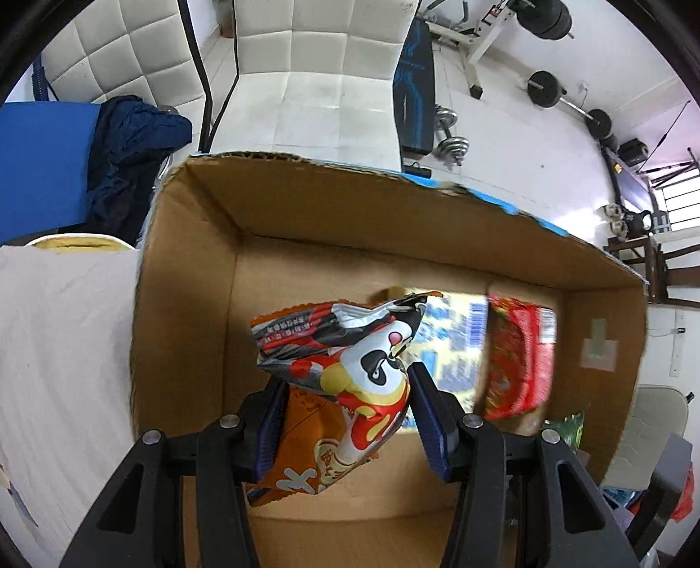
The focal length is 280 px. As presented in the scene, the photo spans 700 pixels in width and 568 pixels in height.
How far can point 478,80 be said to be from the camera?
1.085m

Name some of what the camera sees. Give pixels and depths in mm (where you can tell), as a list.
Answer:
- cardboard box [184, 304]: 108 mm
- dark blue cloth [131, 156]
- panda snack bag [347, 349]: 83 mm

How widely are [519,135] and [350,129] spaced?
3.925 ft

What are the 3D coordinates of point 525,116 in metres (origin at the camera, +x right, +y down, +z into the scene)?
(1.042, -1.010, 1.166)

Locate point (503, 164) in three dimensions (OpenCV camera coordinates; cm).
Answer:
(72.2, -57.3, 107.0)

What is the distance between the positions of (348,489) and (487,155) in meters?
1.327

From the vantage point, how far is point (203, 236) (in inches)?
4.61

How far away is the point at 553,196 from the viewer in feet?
3.692

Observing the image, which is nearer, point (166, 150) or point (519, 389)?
point (519, 389)

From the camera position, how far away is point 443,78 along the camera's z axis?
1.079 m

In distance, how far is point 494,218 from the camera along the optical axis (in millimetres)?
101

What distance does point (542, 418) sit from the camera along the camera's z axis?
0.207 m

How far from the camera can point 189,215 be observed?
10.0cm

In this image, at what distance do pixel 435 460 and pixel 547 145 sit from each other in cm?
182.5

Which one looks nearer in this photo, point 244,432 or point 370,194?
point 244,432

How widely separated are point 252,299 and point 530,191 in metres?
1.402

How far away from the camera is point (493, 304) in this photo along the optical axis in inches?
7.45

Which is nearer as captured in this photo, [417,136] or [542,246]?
[542,246]
